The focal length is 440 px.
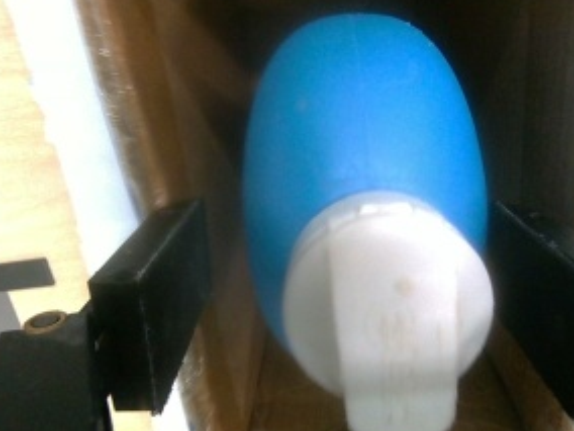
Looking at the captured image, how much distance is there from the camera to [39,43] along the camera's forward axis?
0.253 meters

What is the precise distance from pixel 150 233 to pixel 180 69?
0.203 ft

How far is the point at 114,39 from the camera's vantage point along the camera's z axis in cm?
8.8

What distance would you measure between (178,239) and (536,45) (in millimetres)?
94

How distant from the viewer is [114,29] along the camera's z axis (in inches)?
3.45

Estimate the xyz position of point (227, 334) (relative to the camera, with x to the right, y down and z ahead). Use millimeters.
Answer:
(-17, 34, 126)

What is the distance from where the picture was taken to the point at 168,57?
4.49 inches

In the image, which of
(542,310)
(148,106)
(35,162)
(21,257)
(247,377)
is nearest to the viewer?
(542,310)

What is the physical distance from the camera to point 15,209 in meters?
0.302

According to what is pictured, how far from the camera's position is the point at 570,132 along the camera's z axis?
93 mm

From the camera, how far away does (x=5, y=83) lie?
27.2 cm

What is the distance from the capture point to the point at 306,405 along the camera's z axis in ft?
0.508

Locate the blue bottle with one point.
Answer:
[364, 189]

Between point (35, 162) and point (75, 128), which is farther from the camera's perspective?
point (35, 162)

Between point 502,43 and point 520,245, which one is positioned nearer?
point 520,245

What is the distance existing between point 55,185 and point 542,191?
28.9 centimetres

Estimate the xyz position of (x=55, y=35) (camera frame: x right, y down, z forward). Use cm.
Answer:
(-13.1, -10.2, 25.1)

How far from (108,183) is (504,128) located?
9.13 inches
